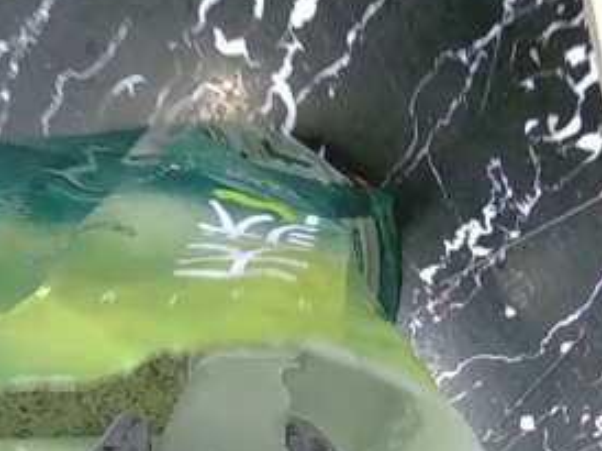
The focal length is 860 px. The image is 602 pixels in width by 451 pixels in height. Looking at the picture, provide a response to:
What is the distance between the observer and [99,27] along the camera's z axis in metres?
0.390

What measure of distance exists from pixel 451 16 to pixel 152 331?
236 mm

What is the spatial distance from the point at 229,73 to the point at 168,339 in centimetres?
23.1

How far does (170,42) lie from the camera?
384 millimetres

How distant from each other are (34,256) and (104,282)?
0.093 feet

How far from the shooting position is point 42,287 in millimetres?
182

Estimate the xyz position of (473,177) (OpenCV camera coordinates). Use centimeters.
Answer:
(7.0, -1.9, 36.5)

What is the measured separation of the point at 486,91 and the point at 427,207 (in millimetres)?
52

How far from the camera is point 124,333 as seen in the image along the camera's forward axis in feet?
0.553

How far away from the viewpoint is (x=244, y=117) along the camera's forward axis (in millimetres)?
380

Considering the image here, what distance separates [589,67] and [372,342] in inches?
8.56

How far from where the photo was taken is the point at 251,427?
0.134 meters

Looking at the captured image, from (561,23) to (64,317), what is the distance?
254 millimetres

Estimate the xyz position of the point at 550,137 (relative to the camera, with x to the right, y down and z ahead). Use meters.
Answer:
(0.099, -0.034, 0.358)

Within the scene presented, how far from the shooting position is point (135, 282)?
0.185 metres

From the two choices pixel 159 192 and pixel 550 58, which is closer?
pixel 159 192

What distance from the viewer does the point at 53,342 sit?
0.545 feet

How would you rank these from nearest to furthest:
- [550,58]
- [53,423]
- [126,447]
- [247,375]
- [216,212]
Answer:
1. [126,447]
2. [247,375]
3. [53,423]
4. [216,212]
5. [550,58]

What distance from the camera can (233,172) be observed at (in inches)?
10.11

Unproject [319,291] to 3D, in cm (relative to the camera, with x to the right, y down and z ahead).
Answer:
(0.4, 1.4, 18.7)

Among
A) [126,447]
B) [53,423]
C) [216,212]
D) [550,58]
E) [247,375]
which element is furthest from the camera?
[550,58]

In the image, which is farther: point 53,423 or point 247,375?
point 53,423

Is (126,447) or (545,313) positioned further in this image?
(545,313)
